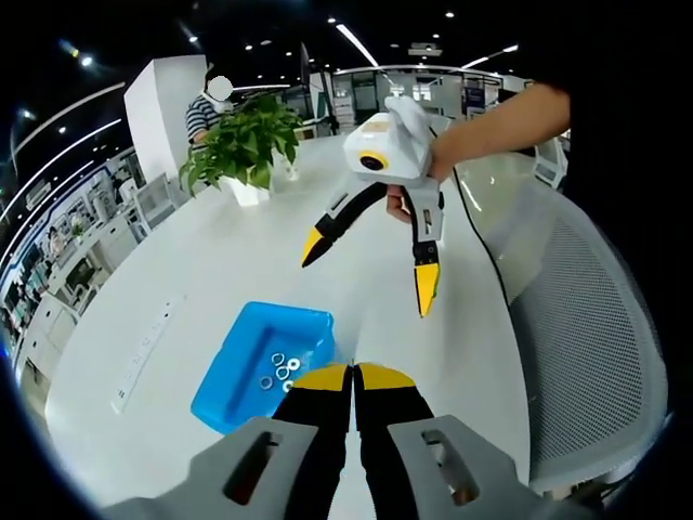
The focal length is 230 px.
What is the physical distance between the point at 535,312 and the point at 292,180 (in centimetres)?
82.2

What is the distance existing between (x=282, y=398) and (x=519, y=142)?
1.335ft

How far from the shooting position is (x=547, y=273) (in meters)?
0.24

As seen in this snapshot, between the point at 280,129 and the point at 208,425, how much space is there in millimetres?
648

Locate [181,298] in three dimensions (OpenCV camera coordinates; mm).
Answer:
(-347, 77, 369)

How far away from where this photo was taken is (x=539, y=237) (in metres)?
0.27

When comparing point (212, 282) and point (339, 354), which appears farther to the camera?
point (212, 282)

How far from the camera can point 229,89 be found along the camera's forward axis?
1.07 metres

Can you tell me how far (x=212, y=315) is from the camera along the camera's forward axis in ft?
1.08

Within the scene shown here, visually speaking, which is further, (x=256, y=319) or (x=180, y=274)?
(x=180, y=274)

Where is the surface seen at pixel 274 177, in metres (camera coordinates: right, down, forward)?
(-0.323, -0.351, 0.883)

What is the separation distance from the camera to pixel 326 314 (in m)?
0.25

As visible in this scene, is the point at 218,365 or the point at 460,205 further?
the point at 460,205

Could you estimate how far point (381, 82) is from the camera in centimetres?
456.6

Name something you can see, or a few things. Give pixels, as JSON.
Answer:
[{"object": "grey mesh chair", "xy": [585, 337]}]

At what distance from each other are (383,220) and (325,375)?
42.1 cm

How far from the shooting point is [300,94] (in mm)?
4441

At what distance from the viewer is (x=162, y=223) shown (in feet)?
2.52
